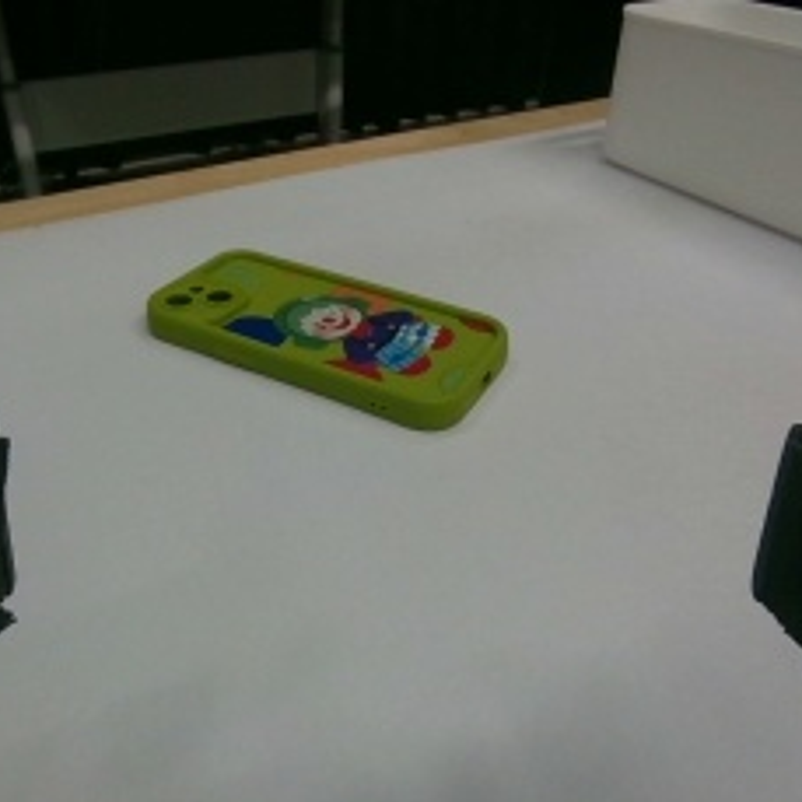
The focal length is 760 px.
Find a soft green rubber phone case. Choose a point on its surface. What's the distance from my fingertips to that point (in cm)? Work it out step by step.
Where the fingertips would meet: at (376, 471), depth ≈ 11.4 cm
Soft green rubber phone case: at (390, 351), depth ≈ 31.1 cm
Forward = object depth − fingertip depth = 31.1 − 11.4 = 19.7 cm
Right of the fingertips ≈ 2.2 cm
Down from the fingertips ≈ -3.6 cm
Distance = √(forward² + right² + down²) = √(19.7² + 2.2² + (-3.6)²) = 20.1 cm
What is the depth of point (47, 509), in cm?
25.3
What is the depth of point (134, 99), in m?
1.690
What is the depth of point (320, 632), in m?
0.216
